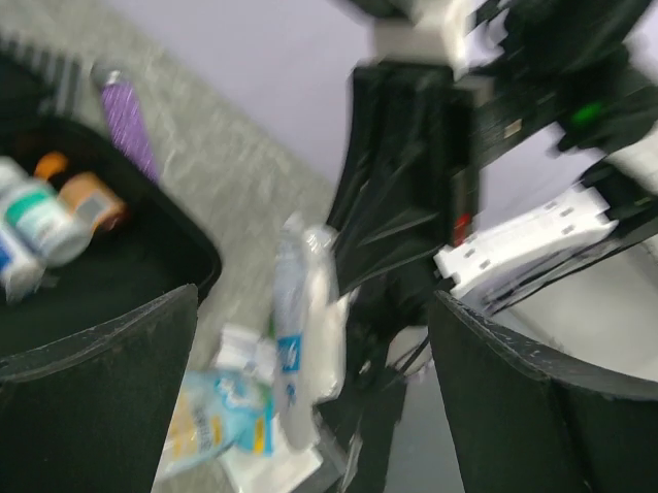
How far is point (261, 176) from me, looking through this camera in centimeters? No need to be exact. Around 65 centimetres
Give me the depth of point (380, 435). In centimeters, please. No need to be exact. Around 48 centimetres
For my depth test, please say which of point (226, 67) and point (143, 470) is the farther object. Point (226, 67)
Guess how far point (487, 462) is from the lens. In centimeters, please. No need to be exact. Around 9 centimetres
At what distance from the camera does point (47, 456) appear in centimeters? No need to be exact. Around 7 centimetres
